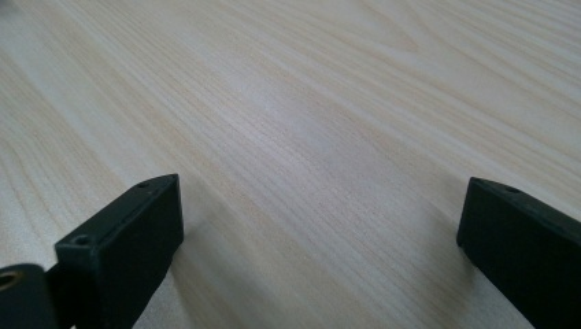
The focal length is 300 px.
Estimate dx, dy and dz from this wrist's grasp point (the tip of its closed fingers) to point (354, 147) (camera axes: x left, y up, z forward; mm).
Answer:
(-16, 13, 3)

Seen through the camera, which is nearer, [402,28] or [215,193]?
[215,193]

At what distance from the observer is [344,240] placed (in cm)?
10.0

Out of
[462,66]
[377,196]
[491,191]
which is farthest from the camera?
[462,66]

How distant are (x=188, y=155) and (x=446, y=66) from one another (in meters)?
0.119

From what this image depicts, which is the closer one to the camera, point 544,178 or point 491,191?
point 491,191

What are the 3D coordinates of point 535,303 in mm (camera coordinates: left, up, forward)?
(-53, -30, 64)

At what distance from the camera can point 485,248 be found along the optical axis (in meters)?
0.077

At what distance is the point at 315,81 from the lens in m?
0.131

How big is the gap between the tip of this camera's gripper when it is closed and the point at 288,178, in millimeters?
10

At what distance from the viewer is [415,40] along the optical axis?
5.58 inches

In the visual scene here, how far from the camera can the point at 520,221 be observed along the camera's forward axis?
66 millimetres

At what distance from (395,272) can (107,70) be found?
145 mm

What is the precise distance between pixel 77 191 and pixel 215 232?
54 mm

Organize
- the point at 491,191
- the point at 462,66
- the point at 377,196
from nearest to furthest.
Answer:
the point at 491,191, the point at 377,196, the point at 462,66

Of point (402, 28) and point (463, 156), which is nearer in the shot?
point (463, 156)

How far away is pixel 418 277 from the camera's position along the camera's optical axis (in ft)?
0.310

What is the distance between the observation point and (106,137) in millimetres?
118

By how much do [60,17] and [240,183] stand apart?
0.441 feet

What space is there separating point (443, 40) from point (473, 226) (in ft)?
0.329

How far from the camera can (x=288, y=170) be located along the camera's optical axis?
4.38 inches

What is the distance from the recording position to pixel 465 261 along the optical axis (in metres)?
0.097

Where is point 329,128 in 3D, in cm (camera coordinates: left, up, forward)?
(-1.6, 1.4, 12.0)

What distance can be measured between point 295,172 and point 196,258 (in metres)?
0.045

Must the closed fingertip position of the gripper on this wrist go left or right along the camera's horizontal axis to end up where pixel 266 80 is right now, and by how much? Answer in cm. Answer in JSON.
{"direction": "left", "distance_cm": 1.9}

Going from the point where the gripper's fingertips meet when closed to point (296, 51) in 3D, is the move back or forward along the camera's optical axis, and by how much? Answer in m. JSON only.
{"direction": "forward", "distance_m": 0.026}

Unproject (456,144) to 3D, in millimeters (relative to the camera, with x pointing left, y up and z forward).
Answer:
(-65, 8, 116)
